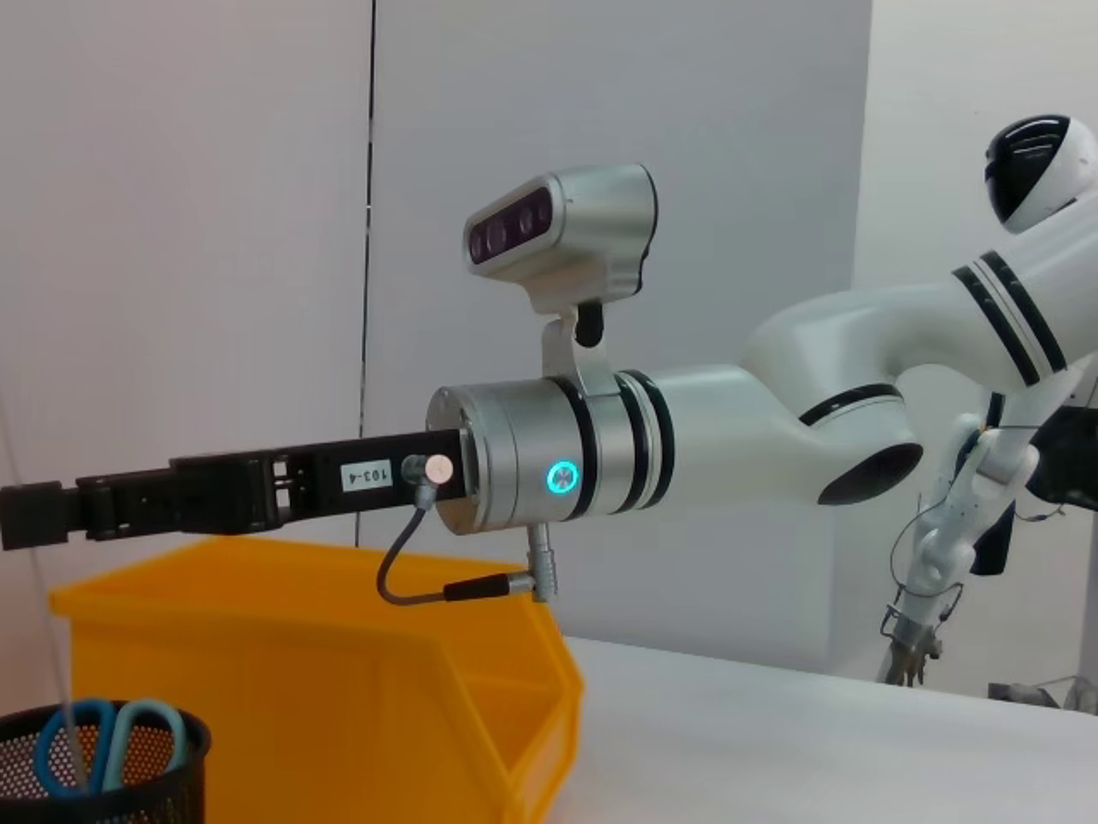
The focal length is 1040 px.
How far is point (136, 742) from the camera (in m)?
0.383
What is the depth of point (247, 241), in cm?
73.1
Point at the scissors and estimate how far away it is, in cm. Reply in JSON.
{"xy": [115, 721], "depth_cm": 37.0}
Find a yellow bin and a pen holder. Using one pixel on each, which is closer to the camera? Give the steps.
Yellow bin: pixel (352, 708), depth ~ 43.5 cm
Pen holder: pixel (158, 797), depth ~ 32.1 cm
Depths: 32.1 < 43.5
Closer to the camera: pen holder
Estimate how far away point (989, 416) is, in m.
2.015
